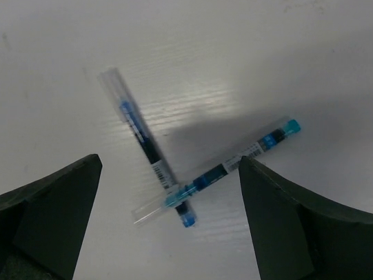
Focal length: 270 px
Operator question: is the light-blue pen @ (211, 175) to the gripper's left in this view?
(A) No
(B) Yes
(A) No
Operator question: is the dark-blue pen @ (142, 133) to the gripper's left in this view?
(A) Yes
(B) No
(A) Yes
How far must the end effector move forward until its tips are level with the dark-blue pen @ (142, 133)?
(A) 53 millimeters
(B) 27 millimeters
(A) 53 millimeters
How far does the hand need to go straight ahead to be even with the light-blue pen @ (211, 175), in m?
0.019 meters.
